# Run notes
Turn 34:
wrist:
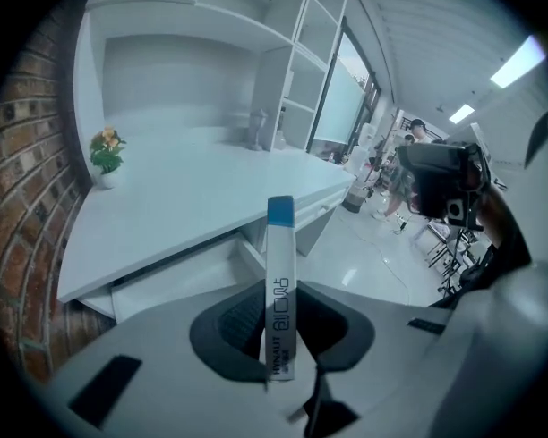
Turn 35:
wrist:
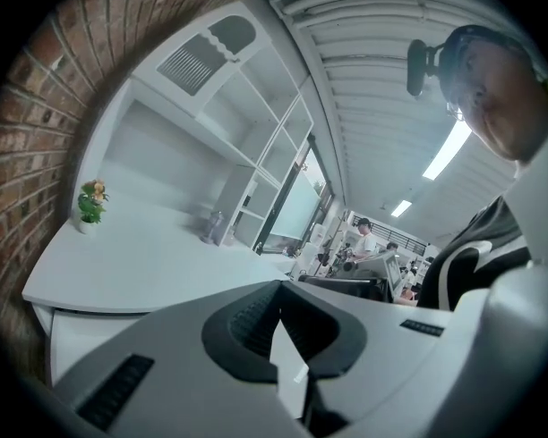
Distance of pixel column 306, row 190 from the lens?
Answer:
Pixel column 306, row 190 sits 2.640 m from the camera.
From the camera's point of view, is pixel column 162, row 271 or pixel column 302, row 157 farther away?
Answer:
Comparing pixel column 162, row 271 and pixel column 302, row 157, the more distant object is pixel column 302, row 157.
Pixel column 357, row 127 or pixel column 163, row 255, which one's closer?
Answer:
Looking at pixel column 163, row 255 and pixel column 357, row 127, the camera sits closer to pixel column 163, row 255.
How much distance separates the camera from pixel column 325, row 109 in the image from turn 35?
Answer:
Pixel column 325, row 109 in the image from turn 35 appears at a camera distance of 1.493 m.
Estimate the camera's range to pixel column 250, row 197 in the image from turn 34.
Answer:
The camera is separated from pixel column 250, row 197 in the image from turn 34 by 0.291 m.
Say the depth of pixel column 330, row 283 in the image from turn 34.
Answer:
The range from the camera to pixel column 330, row 283 in the image from turn 34 is 0.939 m.
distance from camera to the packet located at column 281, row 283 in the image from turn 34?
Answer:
The packet located at column 281, row 283 in the image from turn 34 lies at roughly 0.094 m from the camera.
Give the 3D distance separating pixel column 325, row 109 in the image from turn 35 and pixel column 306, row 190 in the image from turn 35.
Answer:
A straight line from pixel column 325, row 109 in the image from turn 35 to pixel column 306, row 190 in the image from turn 35 would be 1.496 m long.
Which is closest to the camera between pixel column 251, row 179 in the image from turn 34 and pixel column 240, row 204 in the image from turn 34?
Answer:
Of pixel column 251, row 179 in the image from turn 34 and pixel column 240, row 204 in the image from turn 34, the lower depth value goes to pixel column 240, row 204 in the image from turn 34.
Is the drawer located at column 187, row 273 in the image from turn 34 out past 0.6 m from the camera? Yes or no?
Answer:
no
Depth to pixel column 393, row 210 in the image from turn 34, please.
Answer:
The camera is separated from pixel column 393, row 210 in the image from turn 34 by 1.849 m.
